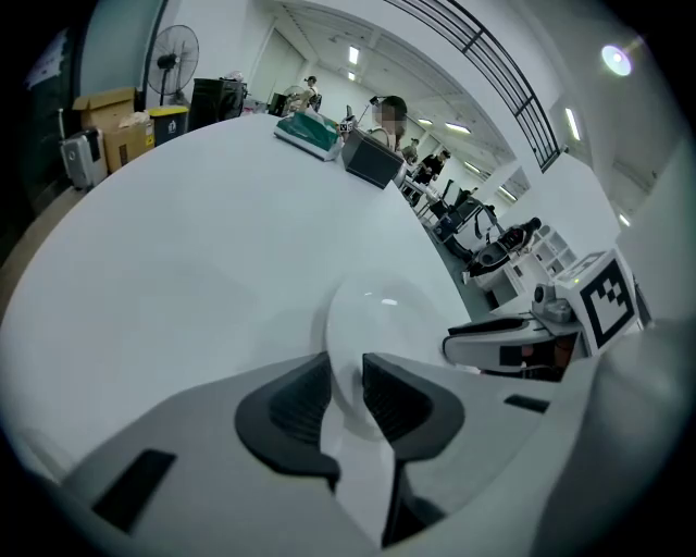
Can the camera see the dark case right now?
Yes.
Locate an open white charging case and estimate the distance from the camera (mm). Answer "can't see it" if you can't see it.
can't see it
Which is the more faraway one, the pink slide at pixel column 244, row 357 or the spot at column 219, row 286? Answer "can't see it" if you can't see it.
can't see it
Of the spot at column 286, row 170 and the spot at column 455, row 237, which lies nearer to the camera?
spot at column 286, row 170
